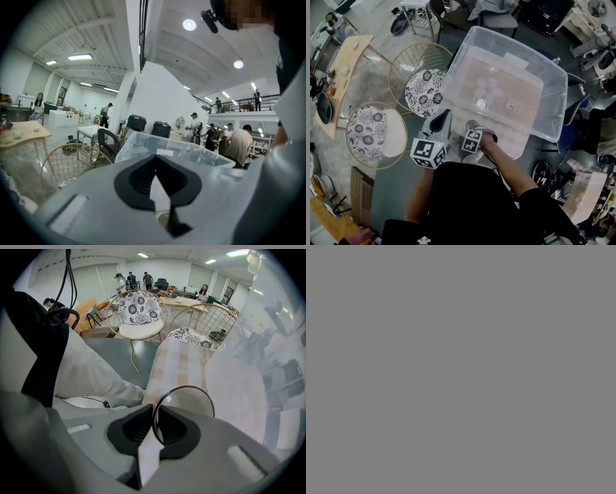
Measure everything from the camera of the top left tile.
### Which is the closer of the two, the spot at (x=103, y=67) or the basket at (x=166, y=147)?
Comparing the spot at (x=103, y=67) with the basket at (x=166, y=147), the nearer to the camera is the basket at (x=166, y=147).

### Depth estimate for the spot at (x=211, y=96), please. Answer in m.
The depth of the spot at (x=211, y=96) is 6.451m.

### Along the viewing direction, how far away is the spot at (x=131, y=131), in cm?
The depth of the spot at (x=131, y=131) is 145.7cm.

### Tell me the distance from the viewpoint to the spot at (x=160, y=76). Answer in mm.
The camera sees the spot at (x=160, y=76) at a depth of 2949mm.

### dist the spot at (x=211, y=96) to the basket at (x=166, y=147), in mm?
The vector from the spot at (x=211, y=96) to the basket at (x=166, y=147) has a length of 8950mm.

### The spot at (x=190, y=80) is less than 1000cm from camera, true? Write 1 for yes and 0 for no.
1

